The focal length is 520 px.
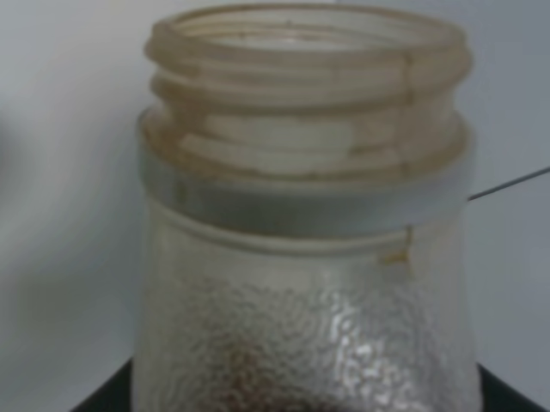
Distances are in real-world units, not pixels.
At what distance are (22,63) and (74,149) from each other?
0.047m

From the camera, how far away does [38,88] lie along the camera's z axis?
251 mm

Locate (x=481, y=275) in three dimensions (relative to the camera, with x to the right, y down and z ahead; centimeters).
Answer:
(13.6, 4.6, 35.0)

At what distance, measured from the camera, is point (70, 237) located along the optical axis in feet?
0.777

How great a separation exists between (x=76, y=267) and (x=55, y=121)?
7.1 centimetres

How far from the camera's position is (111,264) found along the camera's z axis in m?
0.245

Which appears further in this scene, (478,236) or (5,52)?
(478,236)

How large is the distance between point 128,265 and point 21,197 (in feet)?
0.181

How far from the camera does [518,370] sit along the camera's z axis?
35.1cm

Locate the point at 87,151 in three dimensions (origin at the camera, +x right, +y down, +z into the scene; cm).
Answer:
(-9.2, -2.7, 25.7)

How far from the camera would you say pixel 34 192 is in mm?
233

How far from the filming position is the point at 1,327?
0.717 ft

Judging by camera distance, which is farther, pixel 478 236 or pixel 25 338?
pixel 478 236

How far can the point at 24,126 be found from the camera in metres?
0.240

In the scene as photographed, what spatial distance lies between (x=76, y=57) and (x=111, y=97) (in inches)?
1.01

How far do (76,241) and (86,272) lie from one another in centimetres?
1.5

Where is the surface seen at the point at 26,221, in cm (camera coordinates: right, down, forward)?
(-10.8, 0.6, 22.8)

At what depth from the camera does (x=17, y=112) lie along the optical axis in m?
0.241

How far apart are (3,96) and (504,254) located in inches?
12.27

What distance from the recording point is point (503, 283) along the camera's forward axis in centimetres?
35.4
